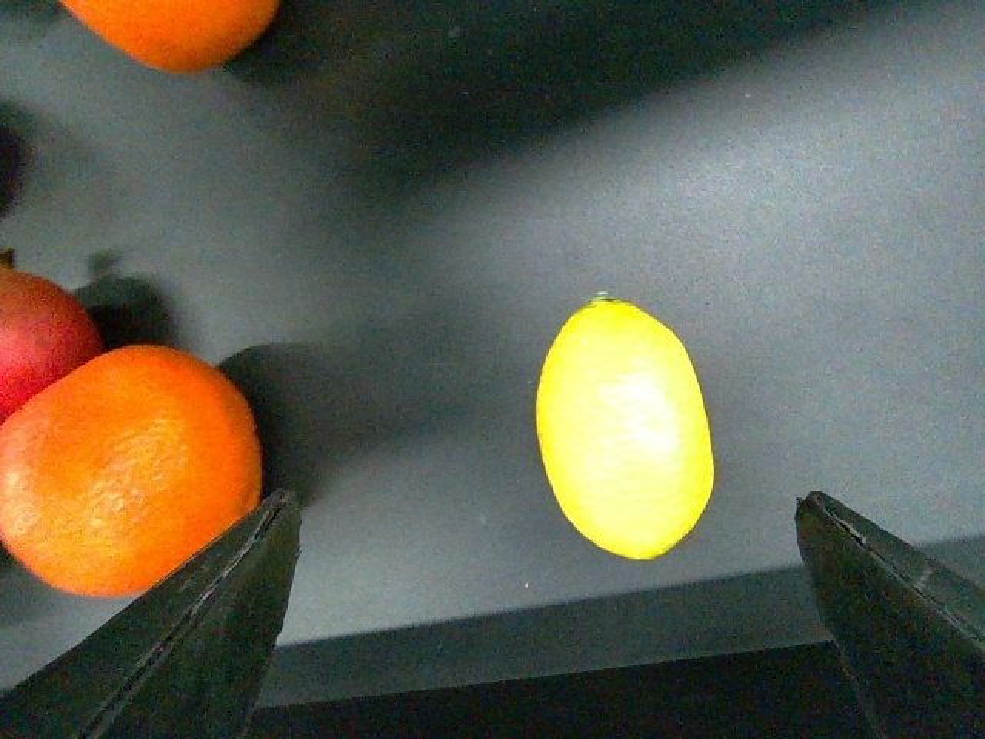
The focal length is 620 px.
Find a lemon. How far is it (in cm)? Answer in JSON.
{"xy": [627, 427], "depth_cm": 17.7}
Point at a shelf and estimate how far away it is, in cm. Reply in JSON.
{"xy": [862, 185], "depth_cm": 20.1}
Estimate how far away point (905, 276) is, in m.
0.198
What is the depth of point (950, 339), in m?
0.195
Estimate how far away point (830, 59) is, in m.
0.203
